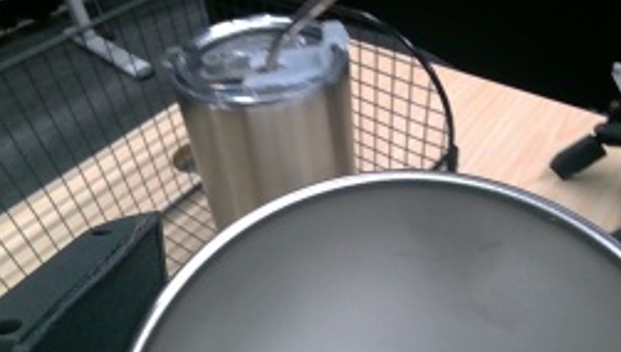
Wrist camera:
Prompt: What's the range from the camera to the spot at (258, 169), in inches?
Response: Roughly 10.3 inches.

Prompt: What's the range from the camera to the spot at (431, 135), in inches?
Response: Roughly 19.4 inches.

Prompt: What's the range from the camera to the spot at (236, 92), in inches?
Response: Roughly 9.6 inches.

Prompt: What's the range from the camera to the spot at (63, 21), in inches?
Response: Roughly 88.7 inches.

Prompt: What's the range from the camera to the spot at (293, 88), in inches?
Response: Roughly 9.7 inches.

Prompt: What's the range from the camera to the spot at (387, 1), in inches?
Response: Roughly 48.5 inches.

